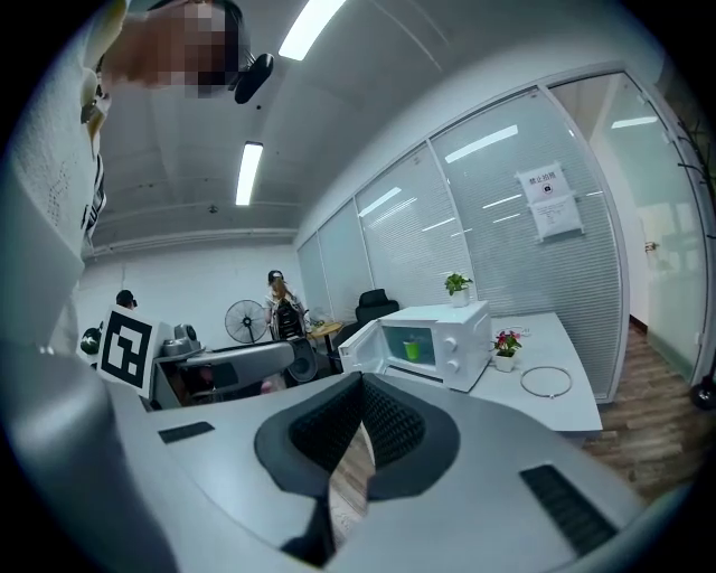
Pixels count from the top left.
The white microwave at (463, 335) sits 0.47m from the camera.
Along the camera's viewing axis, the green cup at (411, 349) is 0.74m out.
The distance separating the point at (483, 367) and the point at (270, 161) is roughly 3.90m.
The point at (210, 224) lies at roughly 2.86m from the camera.
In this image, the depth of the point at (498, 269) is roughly 1.08m.
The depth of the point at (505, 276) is 1.05m.
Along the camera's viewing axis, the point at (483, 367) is 0.56m out.
